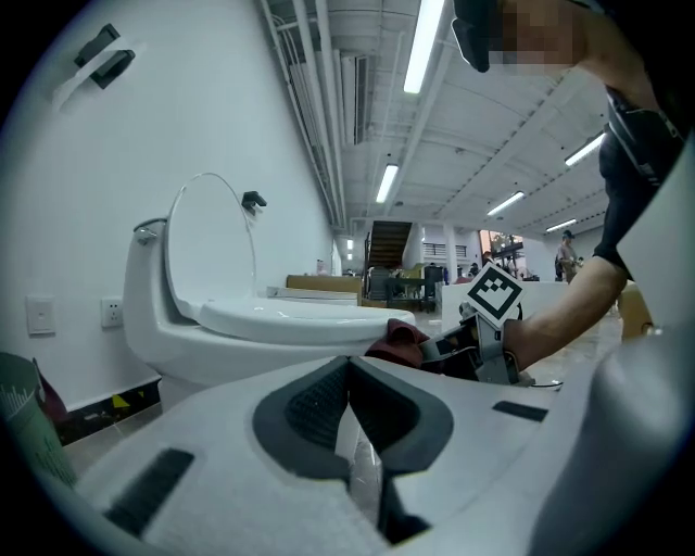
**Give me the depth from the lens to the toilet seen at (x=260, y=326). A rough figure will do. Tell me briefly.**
0.2m or so.

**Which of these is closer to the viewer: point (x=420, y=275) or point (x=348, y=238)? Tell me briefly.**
The closer one is point (x=420, y=275).

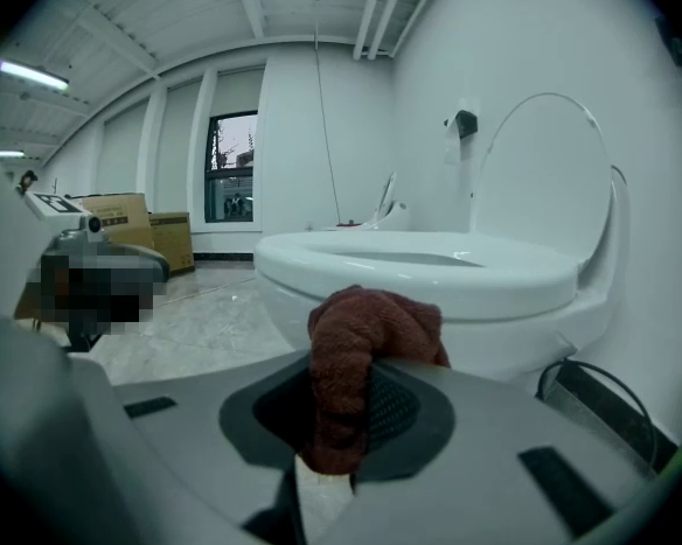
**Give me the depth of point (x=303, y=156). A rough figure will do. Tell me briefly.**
1.6m or so.

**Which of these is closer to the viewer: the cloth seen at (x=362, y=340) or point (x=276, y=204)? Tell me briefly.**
The closer one is the cloth seen at (x=362, y=340).

